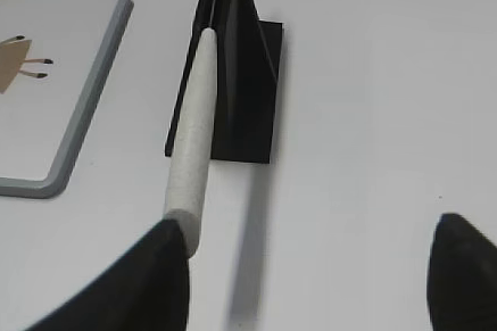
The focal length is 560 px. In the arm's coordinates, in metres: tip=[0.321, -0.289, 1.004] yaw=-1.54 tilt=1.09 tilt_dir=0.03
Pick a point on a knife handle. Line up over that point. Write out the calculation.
Knife handle: at (193, 139)
Spot straight below the gripper: below the image
Offset right in the image ≈ -0.055 m
Offset up in the image ≈ 0.118 m
Image right, in the arm's axes = (cos(yaw), sin(yaw)) = (cos(-1.54), sin(-1.54)) = (0.031, -1.000)
Image up, in the arm's axes = (-sin(yaw), cos(yaw)) = (1.000, 0.031)
Move = offset right * image right + offset up * image up = -0.055 * (0.031, -1.000) + 0.118 * (1.000, 0.031) = (0.116, 0.059) m
Goal = tip + move = (0.321, -0.289) + (0.116, 0.059) = (0.437, -0.230) m
Distance to move = sqrt(0.116^2 + 0.059^2) = 0.130 m
Lined up before the move (within 0.02 m)? 0.130 >= 0.02, so no
